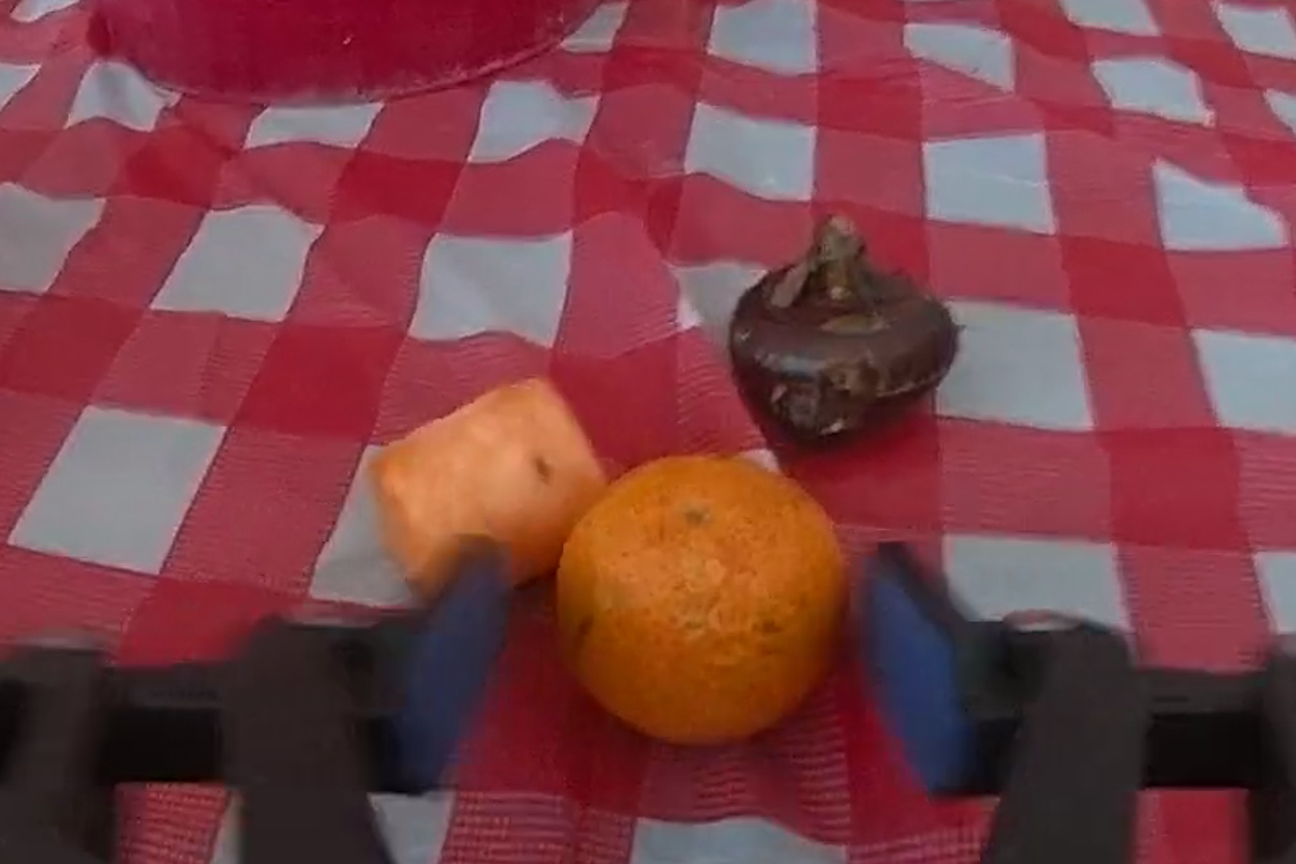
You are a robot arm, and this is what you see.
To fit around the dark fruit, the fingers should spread three centimetres.
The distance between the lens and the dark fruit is twenty centimetres.
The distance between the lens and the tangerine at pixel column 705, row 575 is fourteen centimetres.
